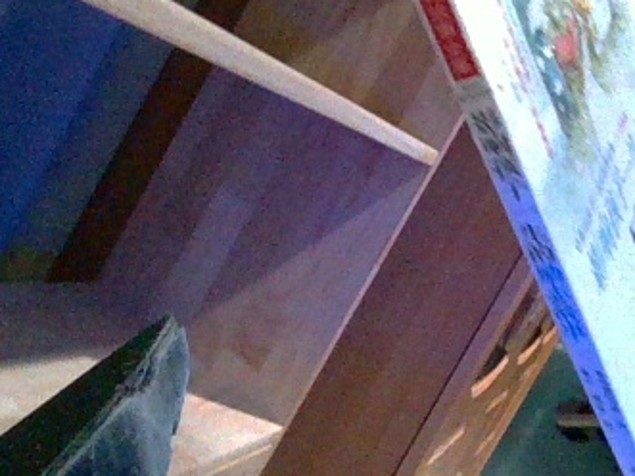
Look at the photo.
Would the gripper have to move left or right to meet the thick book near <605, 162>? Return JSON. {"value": "right"}
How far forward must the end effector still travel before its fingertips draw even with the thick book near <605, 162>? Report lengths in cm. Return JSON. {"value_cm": 12.0}
